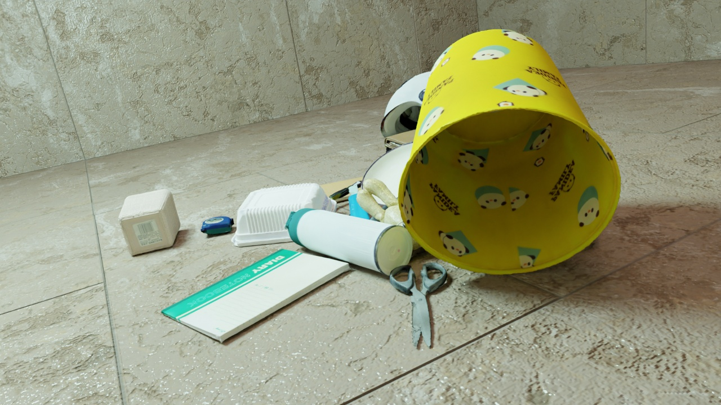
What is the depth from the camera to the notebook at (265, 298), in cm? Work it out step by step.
Edge pixels: (162, 312), (350, 267)
Physical span parallel to the image plane: about 25.8 cm
Apparent span = sqrt((350 - 162)^2 + (312 - 267)^2) = 193 px
Focal length: about 520 px
Distance = focal length * physical span / apparent span = 520 * 25.8 / 193 = 69.5 cm
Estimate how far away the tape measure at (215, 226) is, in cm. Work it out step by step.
Edge pixels: (201, 227), (233, 223)
Physical span parallel to the image plane: about 6.2 cm
Apparent span = sqrt((233 - 201)^2 + (227 - 223)^2) = 32 px
Distance = focal length * physical span / apparent span = 520 * 6.2 / 32 = 100.8 cm
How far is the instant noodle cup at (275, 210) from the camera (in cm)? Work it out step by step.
Edge pixels: (236, 220), (336, 207)
Physical span parallel to the image plane: about 18.0 cm
Apparent span = sqrt((336 - 236)^2 + (220 - 207)^2) = 101 px
Distance = focal length * physical span / apparent span = 520 * 18.0 / 101 = 92.7 cm
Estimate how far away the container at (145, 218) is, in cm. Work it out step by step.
Edge pixels: (142, 193), (156, 250)
Physical span parallel to the image plane: about 11.0 cm
Apparent span = sqrt((156 - 142)^2 + (250 - 193)^2) = 59 px
Distance = focal length * physical span / apparent span = 520 * 11.0 / 59 = 96.9 cm
